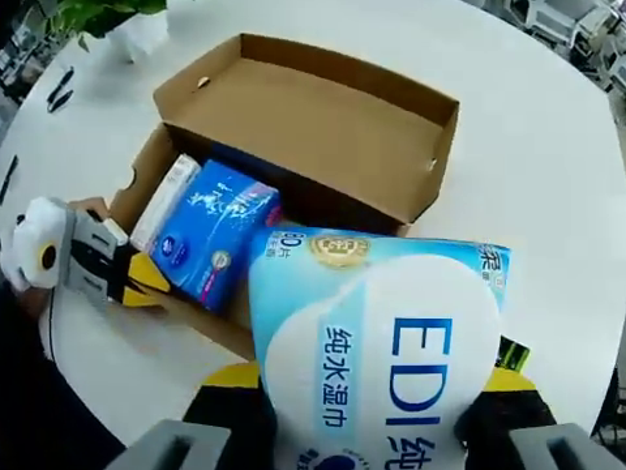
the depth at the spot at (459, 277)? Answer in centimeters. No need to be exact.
~7 cm
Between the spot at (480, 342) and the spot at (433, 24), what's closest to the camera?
the spot at (480, 342)
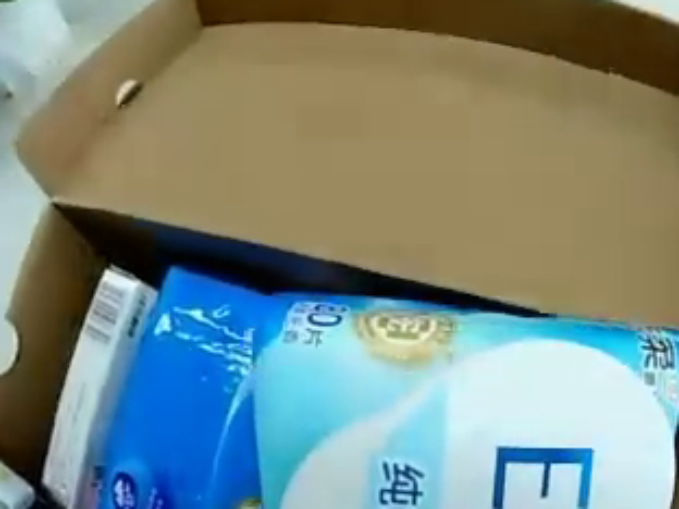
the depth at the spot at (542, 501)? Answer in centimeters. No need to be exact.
~6 cm
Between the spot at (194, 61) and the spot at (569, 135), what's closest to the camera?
the spot at (569, 135)
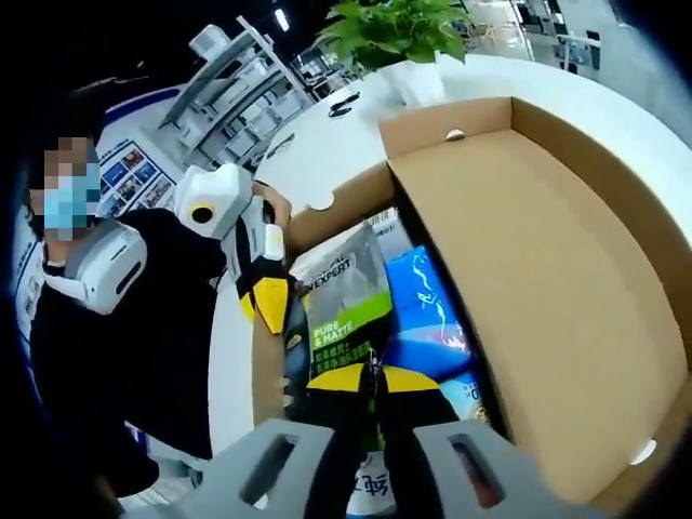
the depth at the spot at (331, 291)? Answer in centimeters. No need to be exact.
~17 cm
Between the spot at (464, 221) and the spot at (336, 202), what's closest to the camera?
the spot at (464, 221)
